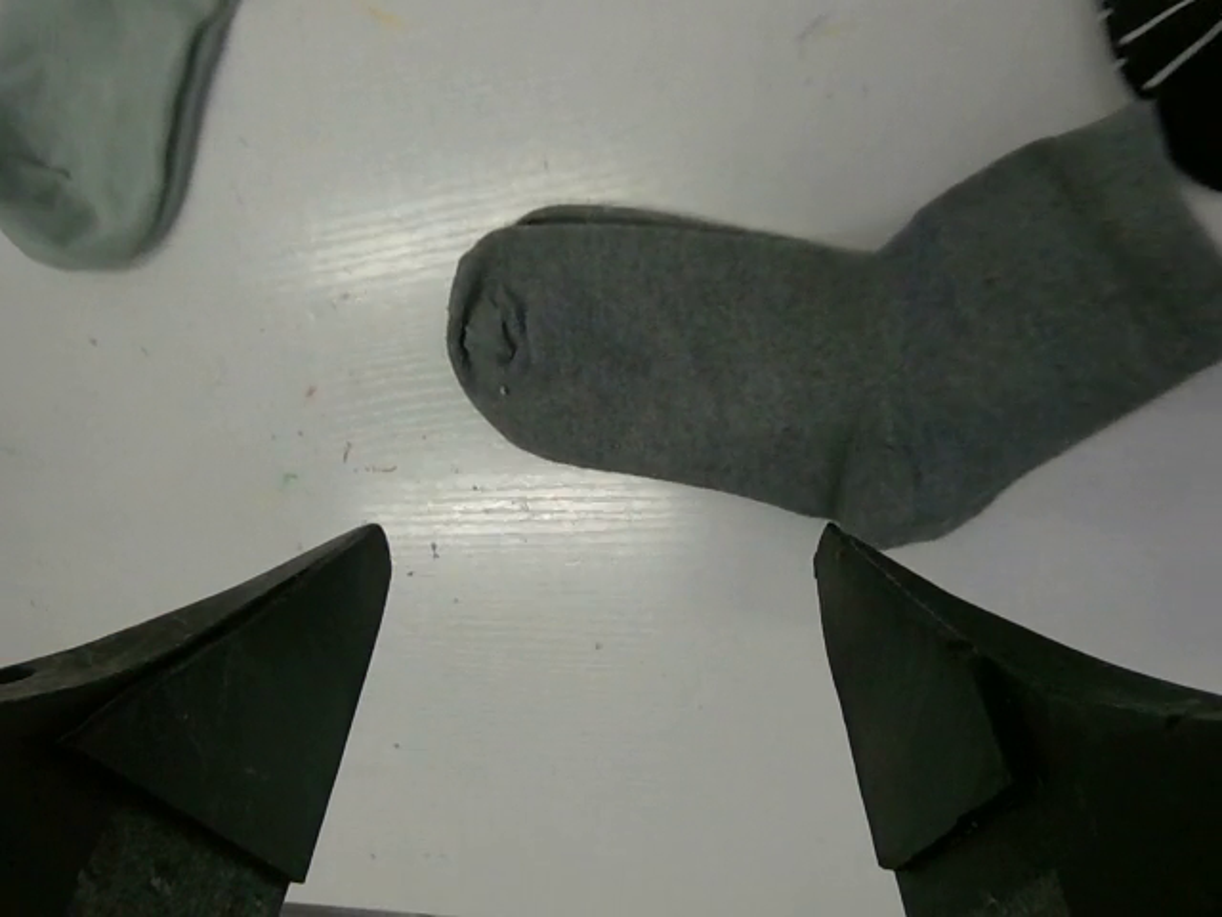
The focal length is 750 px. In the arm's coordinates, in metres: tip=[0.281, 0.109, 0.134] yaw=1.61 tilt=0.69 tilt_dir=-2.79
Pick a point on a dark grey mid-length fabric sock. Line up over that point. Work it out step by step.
Dark grey mid-length fabric sock: pixel (875, 392)
Spot straight below the gripper: (702, 433)
Offset right in the picture ≈ 0.057 m
Offset up in the picture ≈ 0.017 m
Picture right, in the arm's axes = (cos(yaw), sin(yaw)) = (cos(1.61), sin(1.61)) = (-0.039, 0.999)
Picture up, in the arm's axes = (-sin(yaw), cos(yaw)) = (-0.999, -0.039)
Move = offset right × picture right + offset up × picture up = 0.057 × (-0.039, 0.999) + 0.017 × (-0.999, -0.039) = (-0.019, 0.056) m
New position = tip + move = (0.281, 0.109) + (-0.019, 0.056) = (0.262, 0.165) m
Length of the move = √((-0.019)² + 0.056²) = 0.059 m
Lined up before moving (within 0.02 m)? 0.059 ≥ 0.02, so no
